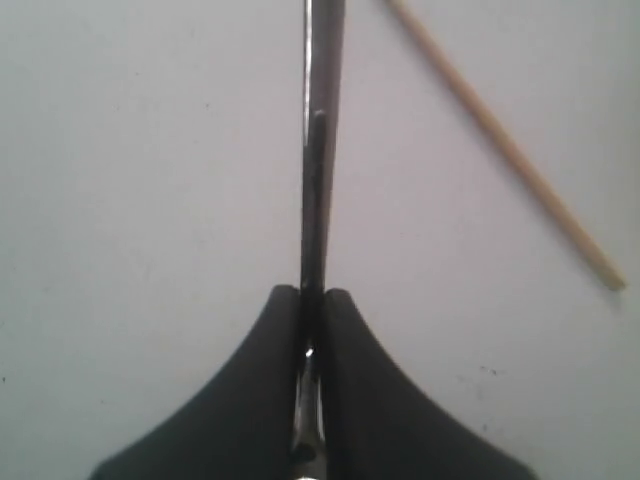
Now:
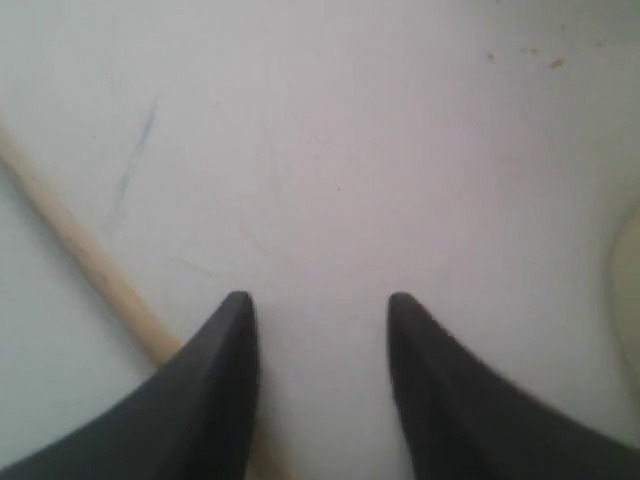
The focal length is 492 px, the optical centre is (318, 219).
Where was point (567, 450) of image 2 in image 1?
on the gripper
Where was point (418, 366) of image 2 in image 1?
on the gripper
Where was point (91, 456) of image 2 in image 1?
on the gripper
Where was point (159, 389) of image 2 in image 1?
on the gripper
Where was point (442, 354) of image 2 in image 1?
on the gripper
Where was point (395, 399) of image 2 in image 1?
on the gripper
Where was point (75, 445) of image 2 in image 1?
on the gripper
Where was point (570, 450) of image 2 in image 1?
on the gripper
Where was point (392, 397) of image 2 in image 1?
on the gripper
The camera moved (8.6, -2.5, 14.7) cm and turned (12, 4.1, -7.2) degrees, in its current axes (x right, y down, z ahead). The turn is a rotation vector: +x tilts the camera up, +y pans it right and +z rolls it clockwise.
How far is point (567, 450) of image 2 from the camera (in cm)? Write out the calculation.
Match in image 1: it moves with the camera, so can't triangulate
Depth by eye ~ 6.9 cm
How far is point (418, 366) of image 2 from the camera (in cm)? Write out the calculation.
Match in image 1: it moves with the camera, so can't triangulate
Depth by eye ~ 9.7 cm
